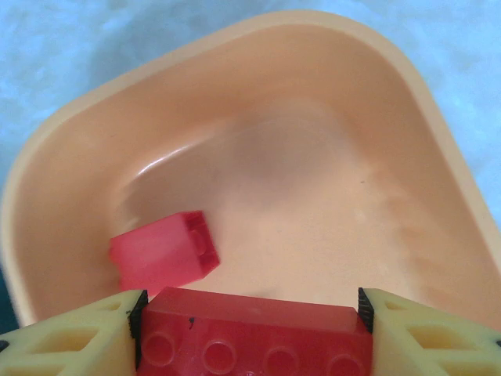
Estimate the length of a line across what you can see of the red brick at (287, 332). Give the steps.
True size ≈ 5.6 cm
Endpoints: (142, 332), (367, 332)
Size in pixels = 367 − 142 = 225 px
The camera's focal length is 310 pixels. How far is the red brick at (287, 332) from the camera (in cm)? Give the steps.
Depth = focal length × true size / size in pixels = 310 × 5.6 / 225 = 7.7 cm
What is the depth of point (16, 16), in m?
0.19
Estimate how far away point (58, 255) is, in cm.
12.8
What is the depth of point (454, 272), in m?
0.13
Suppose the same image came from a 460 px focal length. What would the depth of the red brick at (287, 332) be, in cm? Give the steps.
Depth = focal length × true size / size in pixels = 460 × 5.6 / 225 = 11.4 cm
